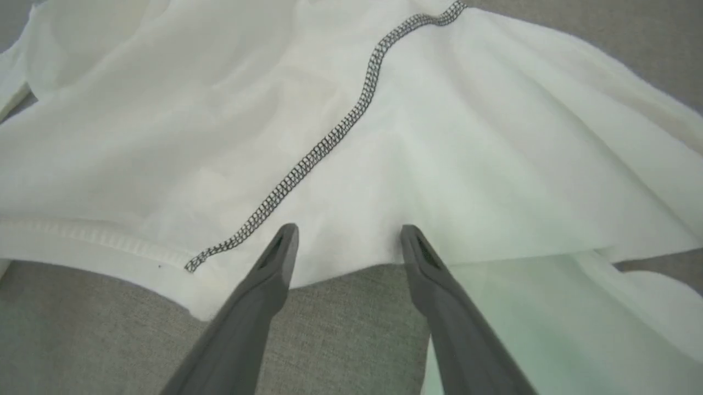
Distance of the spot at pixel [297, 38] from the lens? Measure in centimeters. 16.1 cm
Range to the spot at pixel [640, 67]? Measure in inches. 5.4 in
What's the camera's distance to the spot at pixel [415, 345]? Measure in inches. 4.7 in
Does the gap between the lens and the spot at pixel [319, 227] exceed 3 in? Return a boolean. True
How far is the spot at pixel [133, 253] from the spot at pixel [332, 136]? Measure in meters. 0.122 m
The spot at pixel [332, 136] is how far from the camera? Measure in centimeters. 14.3 cm
